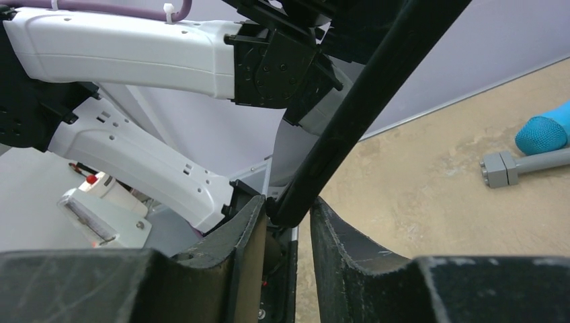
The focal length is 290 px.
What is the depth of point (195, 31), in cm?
23.7
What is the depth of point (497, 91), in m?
0.488
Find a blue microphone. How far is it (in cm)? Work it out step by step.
Pixel: (543, 134)
Edges: (539, 115), (554, 149)
Apparent span = √((554 - 539)² + (149 - 115)²) = 37 px
Physical span ≈ 4.4 cm
Depth = focal length × physical span / apparent span = 290 × 4.4 / 37 = 34.5 cm
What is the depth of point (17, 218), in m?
1.968
